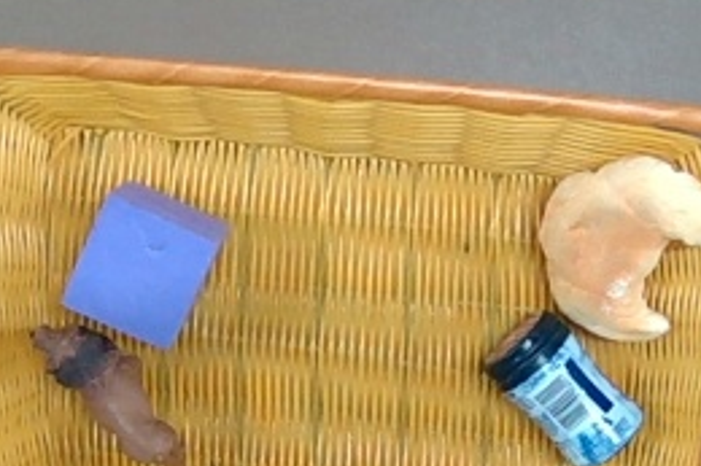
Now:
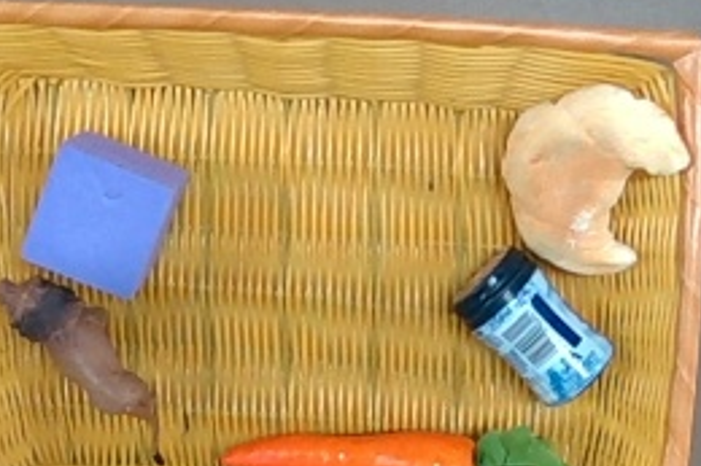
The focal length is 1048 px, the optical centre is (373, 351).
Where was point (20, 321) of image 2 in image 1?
[58, 368]
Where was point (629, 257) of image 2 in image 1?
[662, 325]
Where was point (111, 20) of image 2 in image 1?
[163, 76]
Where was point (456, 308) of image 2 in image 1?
[488, 369]
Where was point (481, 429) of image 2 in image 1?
out of view
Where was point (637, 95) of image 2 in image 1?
[676, 168]
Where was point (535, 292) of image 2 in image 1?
[568, 356]
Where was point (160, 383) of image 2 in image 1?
[189, 433]
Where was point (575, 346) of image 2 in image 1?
[607, 411]
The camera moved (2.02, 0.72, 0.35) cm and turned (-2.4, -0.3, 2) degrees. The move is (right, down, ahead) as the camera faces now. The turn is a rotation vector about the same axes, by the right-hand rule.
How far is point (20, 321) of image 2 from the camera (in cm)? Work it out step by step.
In image 1: (58, 368)
Lens distortion: small
Without the rotation = (58, 368) rotated by (2.4, 0.3, -2) degrees = (64, 335)
Disparity in x = 64 − 20 = 44 px
Pixels from centre = 64 − 373 = -309 px
Depth = (focal length × move right − pixels from centre × move ahead) / disparity = (1048 × 2.02 − (-309) × 0.35) / 44 = (2116.96 − (-108.15)) / 44 = 2225.11 / 44 = 50.6 cm
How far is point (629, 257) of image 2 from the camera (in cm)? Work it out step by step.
In image 1: (662, 325)
Lens distortion: small
Without the rotation = (662, 325) rotated by (2.4, 0.3, -2) degrees = (667, 271)
Disparity in x = 667 − 629 = 38 px
Pixels from centre = 667 − 373 = 294 px
Depth = (focal length × move right − pixels from centre × move ahead) / disparity = (1048 × 2.02 − 294 × 0.35) / 38 = (2116.96 − 102.9) / 38 = 2014.06 / 38 = 53.0 cm
